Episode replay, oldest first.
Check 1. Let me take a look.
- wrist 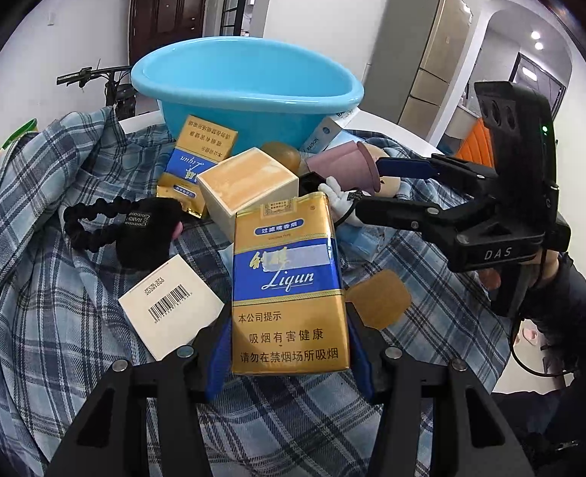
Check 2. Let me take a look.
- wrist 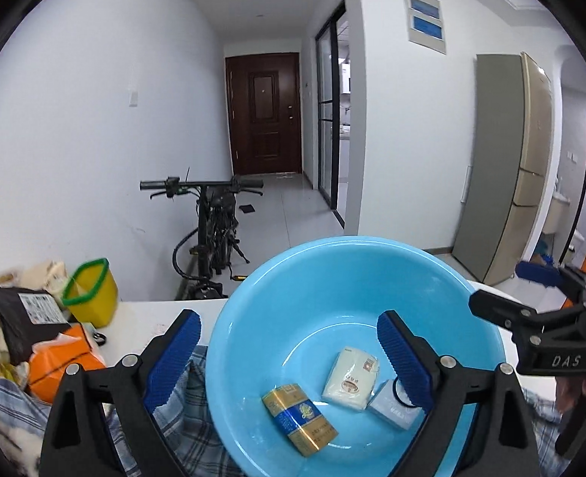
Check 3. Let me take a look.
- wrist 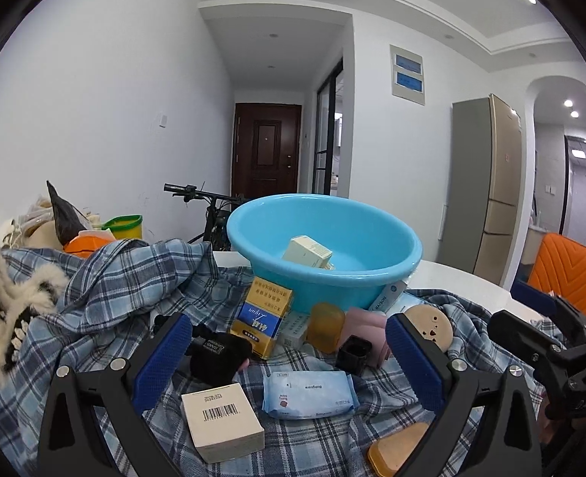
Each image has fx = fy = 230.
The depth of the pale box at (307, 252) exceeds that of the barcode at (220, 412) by 20.0 cm.
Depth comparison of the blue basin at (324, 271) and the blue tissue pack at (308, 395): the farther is the blue basin.
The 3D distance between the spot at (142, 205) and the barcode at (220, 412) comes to 122.6 cm.
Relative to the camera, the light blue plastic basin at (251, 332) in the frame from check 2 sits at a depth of 21.9 cm.
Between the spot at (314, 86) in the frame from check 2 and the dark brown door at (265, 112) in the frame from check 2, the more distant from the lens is the dark brown door at (265, 112) in the frame from check 2.
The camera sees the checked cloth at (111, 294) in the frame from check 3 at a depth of 18.8 cm.
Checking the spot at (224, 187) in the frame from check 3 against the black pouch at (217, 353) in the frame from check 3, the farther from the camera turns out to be the spot at (224, 187) in the frame from check 3.
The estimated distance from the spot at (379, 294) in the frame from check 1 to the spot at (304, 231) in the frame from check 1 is 10.5 cm.
